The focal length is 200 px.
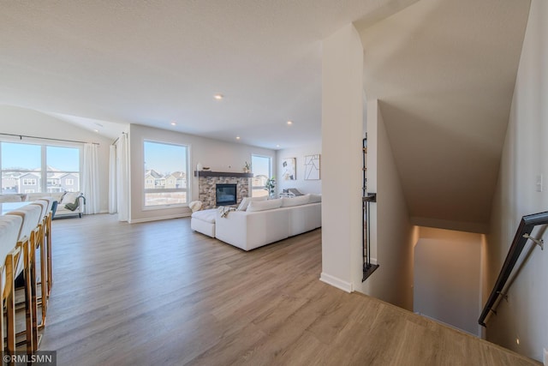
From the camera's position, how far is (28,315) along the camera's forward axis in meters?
1.10

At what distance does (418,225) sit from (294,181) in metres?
4.49

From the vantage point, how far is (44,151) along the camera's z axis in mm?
5797

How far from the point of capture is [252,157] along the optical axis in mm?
7938

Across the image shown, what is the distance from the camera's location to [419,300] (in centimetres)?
504

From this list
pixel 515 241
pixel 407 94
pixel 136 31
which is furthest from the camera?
pixel 407 94

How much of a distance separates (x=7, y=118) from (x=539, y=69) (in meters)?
9.76

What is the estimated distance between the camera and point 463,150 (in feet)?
9.47

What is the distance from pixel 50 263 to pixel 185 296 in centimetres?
135

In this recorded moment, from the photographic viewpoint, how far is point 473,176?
10.5 ft

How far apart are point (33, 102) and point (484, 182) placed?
784 centimetres

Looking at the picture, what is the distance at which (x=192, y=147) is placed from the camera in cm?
612

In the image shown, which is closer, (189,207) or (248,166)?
(189,207)

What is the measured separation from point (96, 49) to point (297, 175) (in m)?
6.66

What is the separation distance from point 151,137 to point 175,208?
208 centimetres

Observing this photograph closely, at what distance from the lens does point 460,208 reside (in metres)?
3.89

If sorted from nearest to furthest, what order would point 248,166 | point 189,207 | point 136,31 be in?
point 136,31, point 189,207, point 248,166

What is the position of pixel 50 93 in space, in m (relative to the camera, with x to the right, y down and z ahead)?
(-3.61, -1.43, 3.19)

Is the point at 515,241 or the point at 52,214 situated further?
the point at 52,214

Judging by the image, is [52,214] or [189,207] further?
[189,207]

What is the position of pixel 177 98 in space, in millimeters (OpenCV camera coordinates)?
(-1667, -1467, 3426)

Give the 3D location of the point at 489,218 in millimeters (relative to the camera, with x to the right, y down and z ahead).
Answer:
(4054, 661, 3727)

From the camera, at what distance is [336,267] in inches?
77.0
